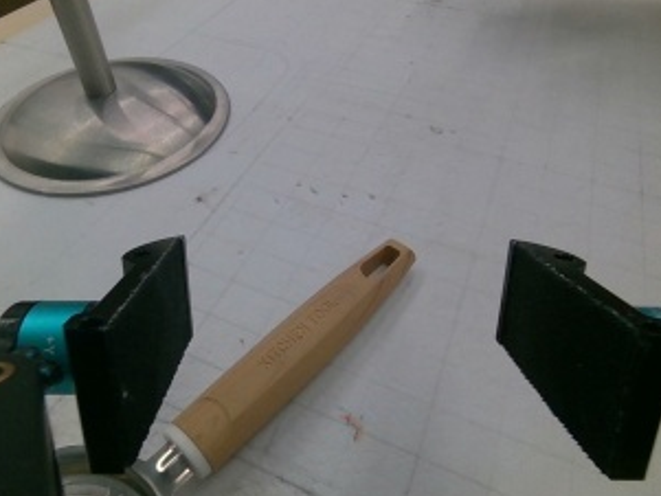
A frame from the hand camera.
How broad is the handle at [306, 339]?
A. 1.5 inches
B. 0.8 inches
B. 0.8 inches
